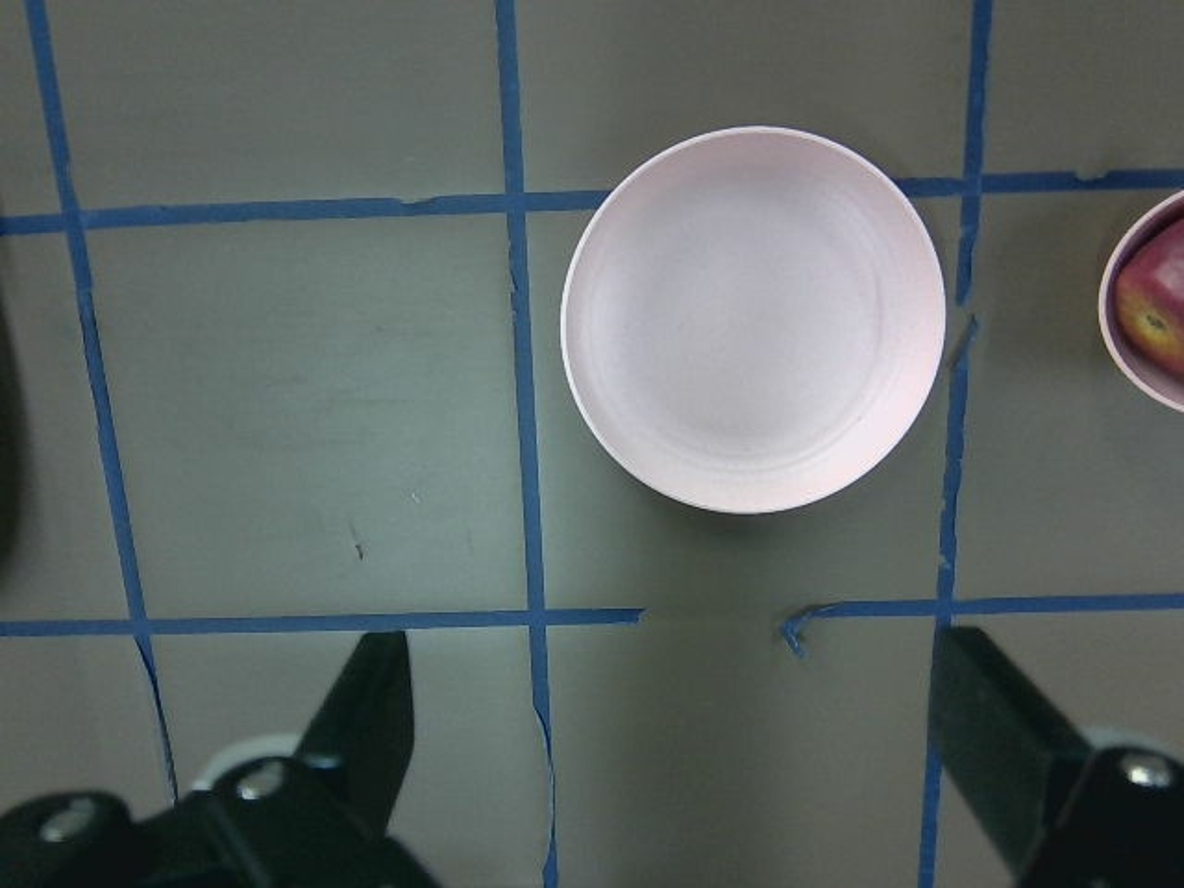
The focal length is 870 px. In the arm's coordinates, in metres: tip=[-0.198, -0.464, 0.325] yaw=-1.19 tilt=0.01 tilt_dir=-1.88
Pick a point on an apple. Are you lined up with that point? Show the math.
Apple: pixel (1149, 287)
Spot straight below the gripper: (639, 390)
Error right in the image ≈ 0.252 m
Error up in the image ≈ 0.052 m
Image right, in the arm's axes = (cos(yaw), sin(yaw)) = (cos(-1.19), sin(-1.19)) = (0.372, -0.928)
Image up, in the arm's axes = (-sin(yaw), cos(yaw)) = (0.928, 0.372)
Move = error right · image right + error up · image up = 0.252 · (0.372, -0.928) + 0.052 · (0.928, 0.372) = (0.142, -0.215) m
Target = tip + move = (-0.198, -0.464) + (0.142, -0.215) = (-0.056, -0.679) m
Distance to move = √(0.142² + (-0.215)²) = 0.258 m
Lined up (within 0.02 m)? 0.258 ≥ 0.02, so no
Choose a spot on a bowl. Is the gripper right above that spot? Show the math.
Bowl: pixel (753, 315)
Spot straight below the gripper: (639, 390)
Error right in the image ≈ 0.062 m
Error up in the image ≈ 0.040 m
Image right, in the arm's axes = (cos(yaw), sin(yaw)) = (cos(-1.19), sin(-1.19)) = (0.372, -0.928)
Image up, in the arm's axes = (-sin(yaw), cos(yaw)) = (0.928, 0.372)
Move = error right · image right + error up · image up = 0.062 · (0.372, -0.928) + 0.040 · (0.928, 0.372) = (0.060, -0.043) m
Target = tip + move = (-0.198, -0.464) + (0.060, -0.043) = (-0.138, -0.507) m
Distance to move = √(0.060² + (-0.043)²) = 0.074 m
Lined up (within 0.02 m)? 0.074 ≥ 0.02, so no
